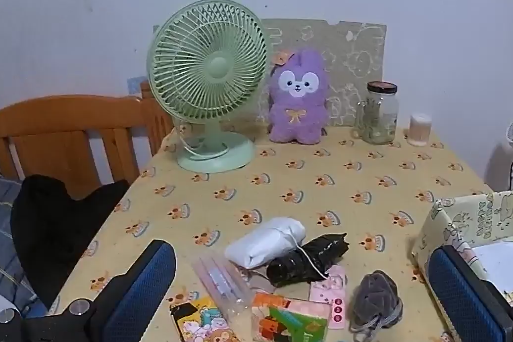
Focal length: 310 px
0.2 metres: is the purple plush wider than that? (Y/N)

N.

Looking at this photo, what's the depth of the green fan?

Approximately 0.447 metres.

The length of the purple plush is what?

Looks like 0.221 metres.

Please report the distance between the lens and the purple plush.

About 0.676 metres from the camera.

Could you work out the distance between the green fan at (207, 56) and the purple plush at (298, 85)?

They're about 0.269 metres apart.

